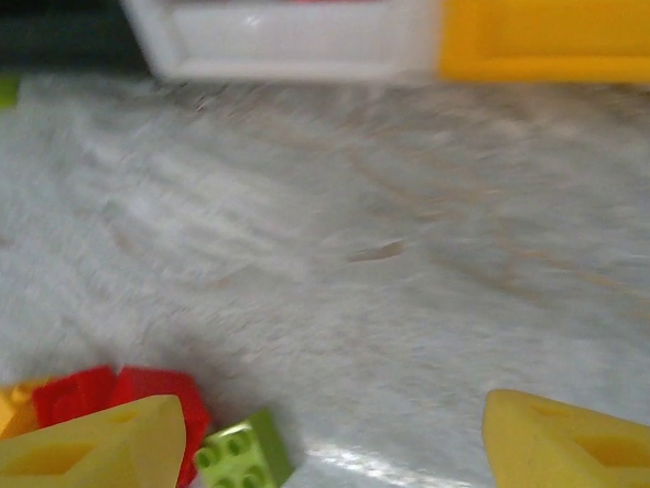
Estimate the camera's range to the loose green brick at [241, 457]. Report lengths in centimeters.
18 centimeters.

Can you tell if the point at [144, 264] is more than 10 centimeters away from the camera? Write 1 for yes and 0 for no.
1

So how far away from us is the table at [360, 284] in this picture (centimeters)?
19 centimeters.

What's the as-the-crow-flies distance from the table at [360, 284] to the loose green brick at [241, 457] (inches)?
4 inches.

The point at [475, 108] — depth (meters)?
0.18 meters.

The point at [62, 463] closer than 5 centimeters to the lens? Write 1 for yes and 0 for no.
0

